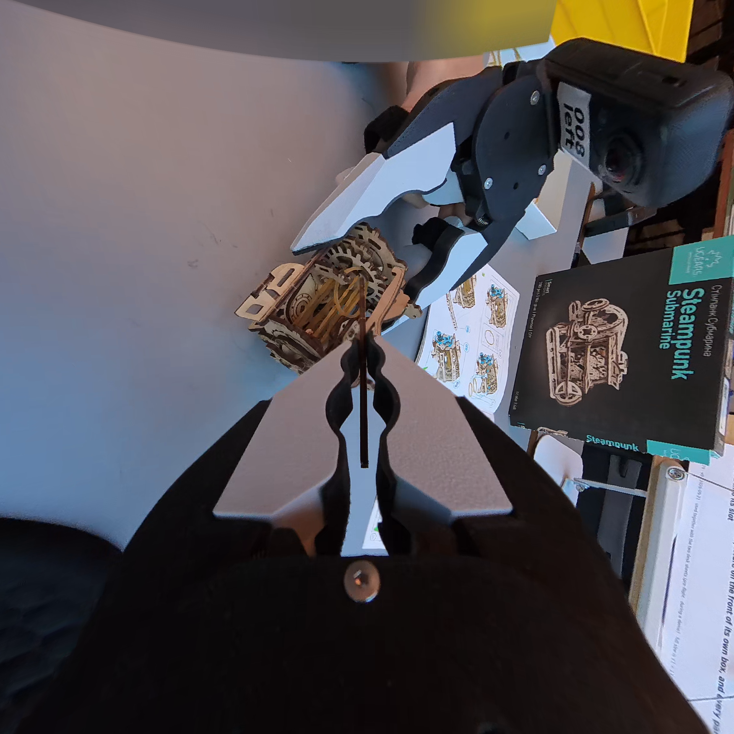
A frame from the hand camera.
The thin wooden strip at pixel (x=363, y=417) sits 12.7 cm from the camera.
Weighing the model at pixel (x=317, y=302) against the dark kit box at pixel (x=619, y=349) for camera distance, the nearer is the model.
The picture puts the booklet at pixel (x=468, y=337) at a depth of 32.5 cm.
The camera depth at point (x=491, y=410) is 35.5 cm.
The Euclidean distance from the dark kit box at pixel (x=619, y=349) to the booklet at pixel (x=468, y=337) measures 14.7 cm.
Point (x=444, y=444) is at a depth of 8.0 cm.
